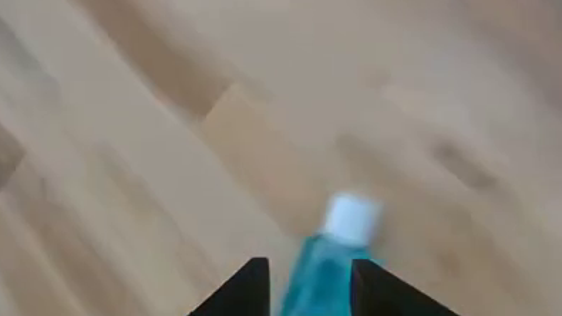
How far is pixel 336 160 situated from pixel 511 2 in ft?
0.324

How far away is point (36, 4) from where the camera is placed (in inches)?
11.71

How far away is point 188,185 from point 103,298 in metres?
0.091

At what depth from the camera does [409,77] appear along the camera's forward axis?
21.5 cm

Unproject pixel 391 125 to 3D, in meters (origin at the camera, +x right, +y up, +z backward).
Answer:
(0.051, 0.014, -0.216)

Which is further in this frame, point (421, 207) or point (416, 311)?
point (421, 207)

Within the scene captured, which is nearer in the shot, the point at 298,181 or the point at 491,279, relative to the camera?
the point at 491,279

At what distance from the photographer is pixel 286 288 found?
22.9 cm

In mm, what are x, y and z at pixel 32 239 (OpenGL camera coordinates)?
(-162, -53, -291)

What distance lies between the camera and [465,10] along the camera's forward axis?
0.208m

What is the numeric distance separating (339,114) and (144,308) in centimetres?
15.5

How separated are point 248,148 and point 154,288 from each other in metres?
0.098

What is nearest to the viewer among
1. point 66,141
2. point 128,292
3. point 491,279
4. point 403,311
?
point 403,311

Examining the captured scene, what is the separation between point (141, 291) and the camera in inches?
10.22

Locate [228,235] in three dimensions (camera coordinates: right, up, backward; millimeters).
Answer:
(-28, -41, -242)

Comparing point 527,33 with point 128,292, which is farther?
point 128,292

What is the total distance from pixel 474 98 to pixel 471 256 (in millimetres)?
68

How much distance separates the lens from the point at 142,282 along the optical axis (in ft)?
0.851

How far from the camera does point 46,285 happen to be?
0.285 meters

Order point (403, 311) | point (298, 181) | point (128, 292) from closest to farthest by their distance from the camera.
point (403, 311) → point (298, 181) → point (128, 292)

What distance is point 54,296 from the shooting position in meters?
0.282

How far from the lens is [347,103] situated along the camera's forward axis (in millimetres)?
224

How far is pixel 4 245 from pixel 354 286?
0.940ft
